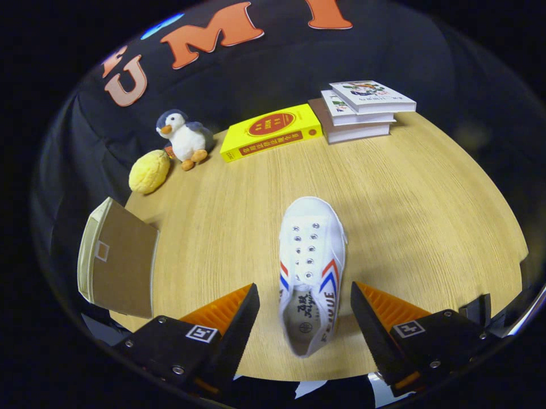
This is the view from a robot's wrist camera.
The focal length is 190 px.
range the plush penguin near (185, 138) to point (181, 152): 5.0 cm
point (290, 94) depth (from camera): 57.4 cm
closer to viewer the yellow book near (270, 133) vs the yellow squashy toy near (149, 171): the yellow book
nearest pick (point (417, 258), the plush penguin near (185, 138)): point (417, 258)
point (342, 349) vs point (402, 176) nearer: point (342, 349)
